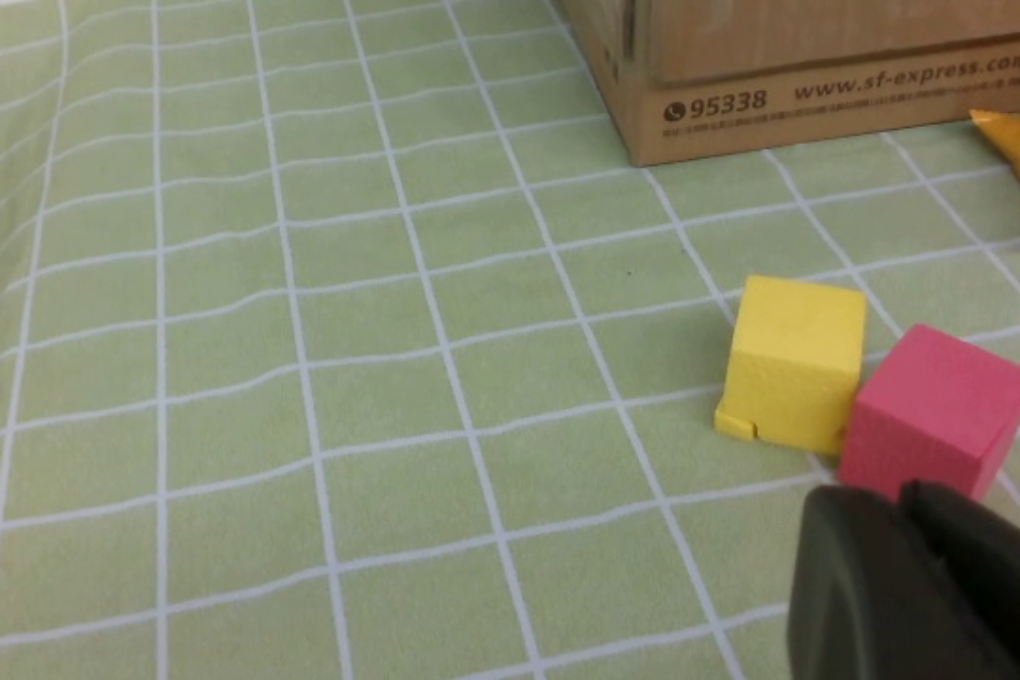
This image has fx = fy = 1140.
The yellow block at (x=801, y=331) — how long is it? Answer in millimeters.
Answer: Around 51 mm, longest side.
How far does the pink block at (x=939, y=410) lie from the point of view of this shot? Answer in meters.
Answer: Estimated at 0.317 m.
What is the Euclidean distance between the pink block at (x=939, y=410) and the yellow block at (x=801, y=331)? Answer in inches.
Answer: Looks like 1.7 in.
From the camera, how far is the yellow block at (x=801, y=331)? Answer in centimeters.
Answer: About 34.3 cm from the camera.
